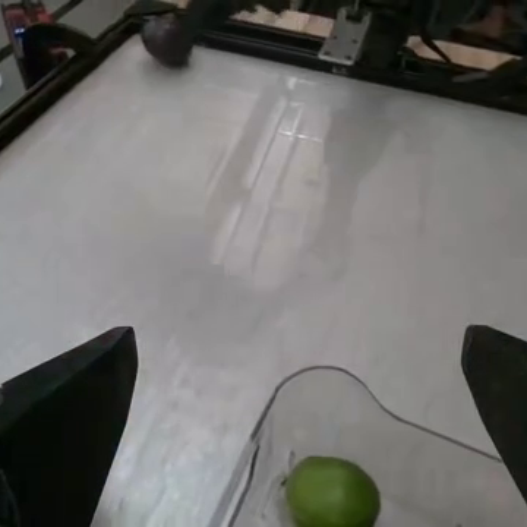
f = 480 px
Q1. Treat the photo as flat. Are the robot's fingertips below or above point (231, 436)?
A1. In the photo, the robot's fingertips are above point (231, 436).

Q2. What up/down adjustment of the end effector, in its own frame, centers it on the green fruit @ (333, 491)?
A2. It's 14cm down in the gripper's frame.

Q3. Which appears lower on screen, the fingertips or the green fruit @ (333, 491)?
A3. In the frame, the green fruit @ (333, 491) appears lower than the fingertips.

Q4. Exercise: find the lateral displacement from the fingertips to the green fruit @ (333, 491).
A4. For the green fruit @ (333, 491): 3cm right.

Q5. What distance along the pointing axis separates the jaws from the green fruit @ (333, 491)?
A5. 10cm.

